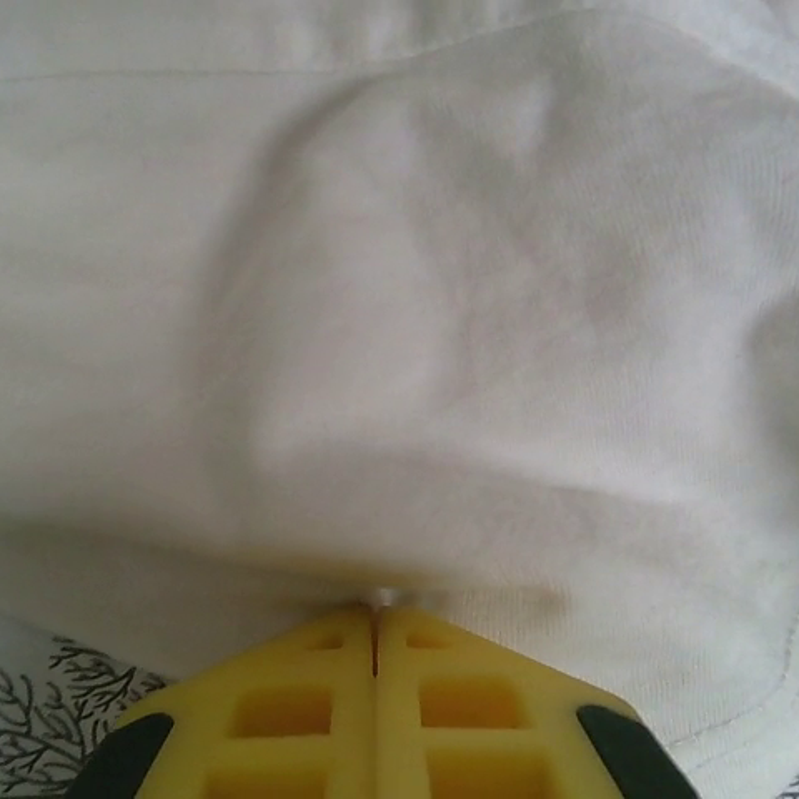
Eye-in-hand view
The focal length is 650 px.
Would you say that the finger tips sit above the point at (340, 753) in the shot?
Yes.

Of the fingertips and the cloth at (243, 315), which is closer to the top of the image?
The cloth at (243, 315) is closer to the top edge than the fingertips.

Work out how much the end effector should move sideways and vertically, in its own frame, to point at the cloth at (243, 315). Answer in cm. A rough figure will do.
Move the gripper 2 cm left and 4 cm up.

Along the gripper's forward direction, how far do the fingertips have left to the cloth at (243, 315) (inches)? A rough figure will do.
Roughly 1 in.

